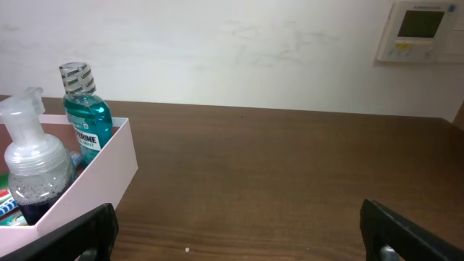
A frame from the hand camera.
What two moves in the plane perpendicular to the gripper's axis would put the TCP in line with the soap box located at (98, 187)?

Left: 15.2 centimetres, down: 10.2 centimetres.

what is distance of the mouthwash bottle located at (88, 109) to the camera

Roughly 29.3 centimetres.

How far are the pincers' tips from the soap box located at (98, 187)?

Roughly 23.4 centimetres.

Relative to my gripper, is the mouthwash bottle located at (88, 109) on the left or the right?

Left.

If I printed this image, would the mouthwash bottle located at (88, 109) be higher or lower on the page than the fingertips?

Higher.

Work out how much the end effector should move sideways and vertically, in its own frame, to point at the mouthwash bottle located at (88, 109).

Left: 17.9 centimetres, down: 2.8 centimetres.

